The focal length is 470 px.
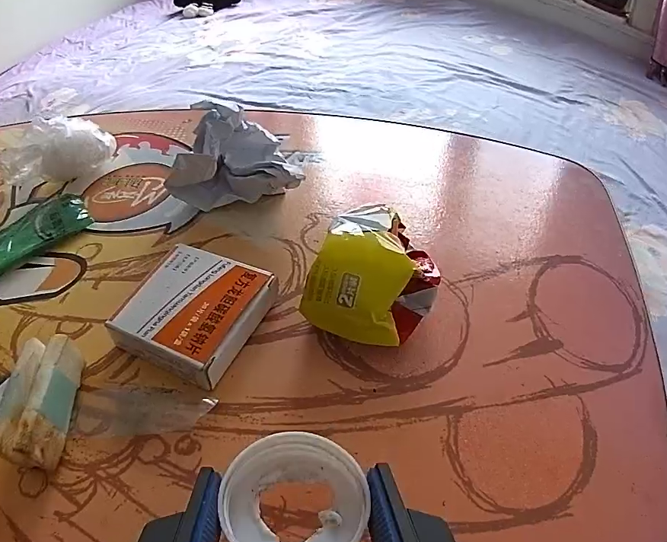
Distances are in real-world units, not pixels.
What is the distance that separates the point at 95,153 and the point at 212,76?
840 mm

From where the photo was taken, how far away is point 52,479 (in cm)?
13.4

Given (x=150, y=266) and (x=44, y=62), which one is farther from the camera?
(x=44, y=62)

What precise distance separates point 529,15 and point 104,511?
172.3 centimetres

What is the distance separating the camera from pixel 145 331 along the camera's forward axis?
0.532 feet

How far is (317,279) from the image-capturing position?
0.166 m

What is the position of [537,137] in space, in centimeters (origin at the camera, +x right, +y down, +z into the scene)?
(40.1, -27.9, 84.6)

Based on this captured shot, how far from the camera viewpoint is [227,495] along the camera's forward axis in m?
0.105

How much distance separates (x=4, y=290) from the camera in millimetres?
203

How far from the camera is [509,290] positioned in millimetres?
201

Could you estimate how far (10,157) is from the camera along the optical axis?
24.9 cm

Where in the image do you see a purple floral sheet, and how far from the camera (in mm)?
(452,57), 1096 mm

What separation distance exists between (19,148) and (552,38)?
4.955 ft

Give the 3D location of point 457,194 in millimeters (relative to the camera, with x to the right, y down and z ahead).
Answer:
(68, -44, 253)

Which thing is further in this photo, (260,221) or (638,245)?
(638,245)

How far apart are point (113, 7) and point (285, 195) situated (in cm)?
176.8

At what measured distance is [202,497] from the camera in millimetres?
89

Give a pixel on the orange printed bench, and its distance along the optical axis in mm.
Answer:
(529, 392), 163 mm

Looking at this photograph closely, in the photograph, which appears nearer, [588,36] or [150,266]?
[150,266]

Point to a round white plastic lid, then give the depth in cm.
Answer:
[294, 515], 13.0 cm

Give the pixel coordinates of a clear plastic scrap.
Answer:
[148,411]

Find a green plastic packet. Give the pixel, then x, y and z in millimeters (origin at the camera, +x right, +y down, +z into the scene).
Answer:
(23, 242), at (-168, -23, 218)
